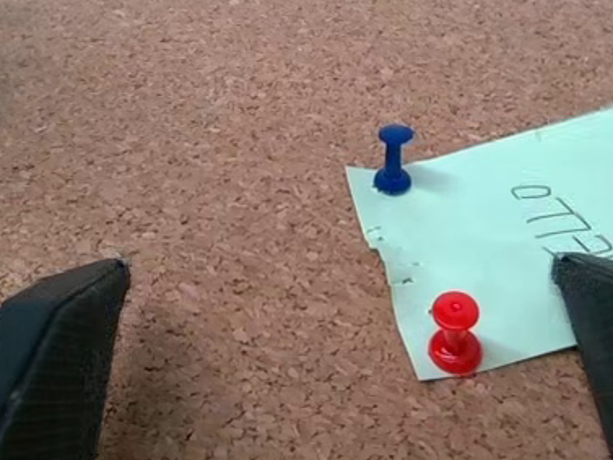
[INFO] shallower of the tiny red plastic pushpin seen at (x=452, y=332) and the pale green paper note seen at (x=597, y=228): tiny red plastic pushpin
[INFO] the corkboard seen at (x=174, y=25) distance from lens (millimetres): 185
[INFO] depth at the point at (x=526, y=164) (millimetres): 133
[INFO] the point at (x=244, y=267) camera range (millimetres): 119
